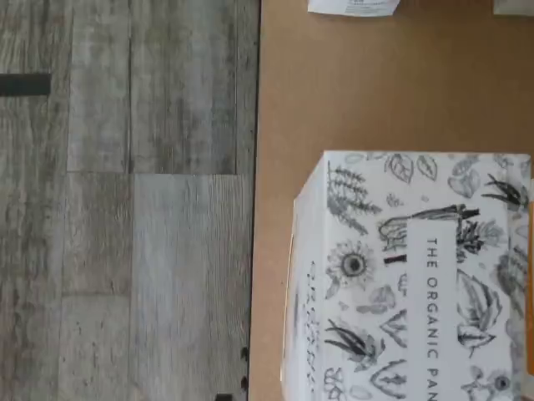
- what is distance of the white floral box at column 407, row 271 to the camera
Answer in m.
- 0.15 m.
